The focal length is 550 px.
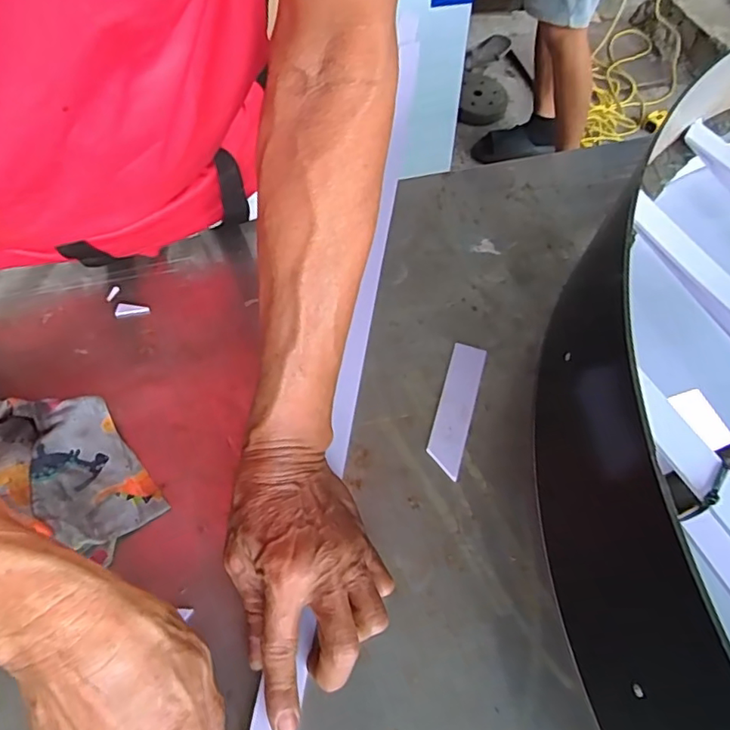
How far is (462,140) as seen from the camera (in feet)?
5.763

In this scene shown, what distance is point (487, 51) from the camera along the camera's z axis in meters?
1.977

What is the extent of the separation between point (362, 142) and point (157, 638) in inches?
10.72

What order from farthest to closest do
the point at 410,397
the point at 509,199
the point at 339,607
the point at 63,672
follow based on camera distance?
the point at 509,199, the point at 410,397, the point at 339,607, the point at 63,672

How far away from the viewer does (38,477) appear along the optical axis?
0.355m

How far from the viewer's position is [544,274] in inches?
20.14

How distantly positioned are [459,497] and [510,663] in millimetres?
109

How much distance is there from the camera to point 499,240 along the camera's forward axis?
535 millimetres

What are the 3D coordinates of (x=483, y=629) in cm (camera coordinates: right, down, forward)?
(7.7, 17.1, 35.8)

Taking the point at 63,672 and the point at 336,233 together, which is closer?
the point at 63,672

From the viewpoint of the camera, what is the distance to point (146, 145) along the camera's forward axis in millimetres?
320

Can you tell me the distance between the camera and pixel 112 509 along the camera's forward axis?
0.371m

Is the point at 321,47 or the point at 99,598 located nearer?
the point at 99,598

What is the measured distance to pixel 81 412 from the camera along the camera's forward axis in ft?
1.268

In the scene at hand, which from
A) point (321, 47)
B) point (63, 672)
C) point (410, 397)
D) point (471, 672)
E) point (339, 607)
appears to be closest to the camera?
point (63, 672)

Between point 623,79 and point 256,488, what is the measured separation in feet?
6.934

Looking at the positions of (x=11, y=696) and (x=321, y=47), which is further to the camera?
(x=11, y=696)

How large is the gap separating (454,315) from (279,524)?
0.820 feet

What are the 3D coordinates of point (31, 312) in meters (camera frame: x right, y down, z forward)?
(-0.283, -0.045, 0.469)

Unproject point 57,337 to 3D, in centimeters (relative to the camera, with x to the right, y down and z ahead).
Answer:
(-25.2, -2.3, 45.2)

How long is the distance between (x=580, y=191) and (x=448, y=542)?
0.368 metres

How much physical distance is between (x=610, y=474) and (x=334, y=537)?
0.219 m

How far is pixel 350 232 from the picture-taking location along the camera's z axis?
32.8cm
